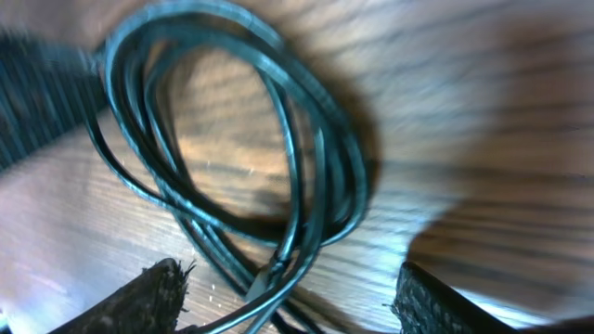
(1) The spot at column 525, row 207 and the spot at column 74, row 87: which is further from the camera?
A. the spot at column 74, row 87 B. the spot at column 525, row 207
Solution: A.
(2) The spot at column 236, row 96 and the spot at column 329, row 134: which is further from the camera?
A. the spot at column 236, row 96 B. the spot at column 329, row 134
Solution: A.
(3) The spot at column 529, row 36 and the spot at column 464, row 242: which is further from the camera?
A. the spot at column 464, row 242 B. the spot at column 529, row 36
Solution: A.
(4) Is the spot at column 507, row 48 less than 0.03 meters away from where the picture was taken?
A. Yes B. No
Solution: B.
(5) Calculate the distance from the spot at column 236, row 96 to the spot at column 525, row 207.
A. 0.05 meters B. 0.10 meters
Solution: B.
